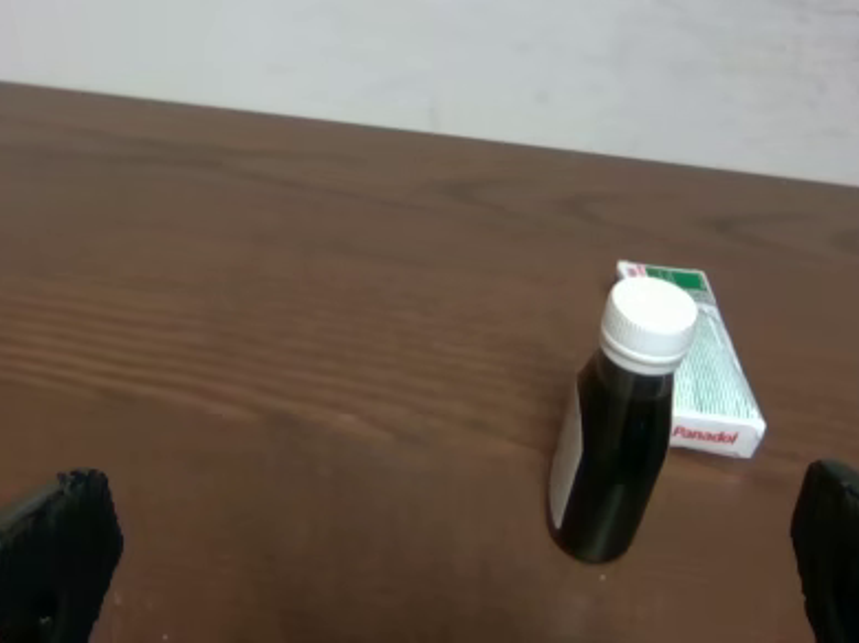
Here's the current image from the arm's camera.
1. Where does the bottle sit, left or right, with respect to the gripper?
Right
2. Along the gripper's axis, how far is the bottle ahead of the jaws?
12.3 centimetres
